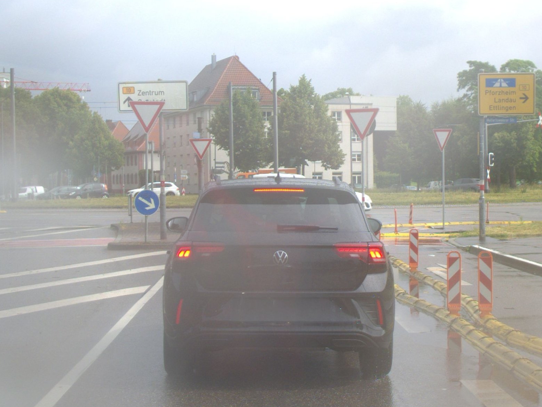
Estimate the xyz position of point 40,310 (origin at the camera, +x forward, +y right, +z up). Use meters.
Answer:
(14.39, -2.77, -1.28)

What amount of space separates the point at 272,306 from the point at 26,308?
6.85 meters

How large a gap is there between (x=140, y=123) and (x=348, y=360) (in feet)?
63.0

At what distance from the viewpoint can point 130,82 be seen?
3127cm

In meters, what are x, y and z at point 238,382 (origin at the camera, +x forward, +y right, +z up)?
(8.59, -0.23, -1.27)

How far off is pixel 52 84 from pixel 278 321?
76.7 ft

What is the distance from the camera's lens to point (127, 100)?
3083cm

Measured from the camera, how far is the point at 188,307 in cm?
857

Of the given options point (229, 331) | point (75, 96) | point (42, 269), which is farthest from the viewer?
point (75, 96)

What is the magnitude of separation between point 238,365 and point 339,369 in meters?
0.72

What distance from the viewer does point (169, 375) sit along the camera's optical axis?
8.56m

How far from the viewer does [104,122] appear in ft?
88.9

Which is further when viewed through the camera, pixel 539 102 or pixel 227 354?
pixel 539 102

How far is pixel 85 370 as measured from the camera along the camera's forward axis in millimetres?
9524

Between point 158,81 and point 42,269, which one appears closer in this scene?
point 42,269

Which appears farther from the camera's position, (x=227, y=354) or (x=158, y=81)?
(x=158, y=81)

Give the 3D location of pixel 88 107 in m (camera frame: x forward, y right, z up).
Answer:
(31.03, -4.74, 2.47)

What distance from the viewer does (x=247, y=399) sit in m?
8.45

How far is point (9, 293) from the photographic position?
1706 centimetres

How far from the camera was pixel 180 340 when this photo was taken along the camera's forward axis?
28.1ft

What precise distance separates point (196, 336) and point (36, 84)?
23.3 m

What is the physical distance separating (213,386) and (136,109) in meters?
23.2

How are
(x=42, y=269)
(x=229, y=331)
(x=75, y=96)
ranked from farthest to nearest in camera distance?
(x=75, y=96) > (x=42, y=269) > (x=229, y=331)
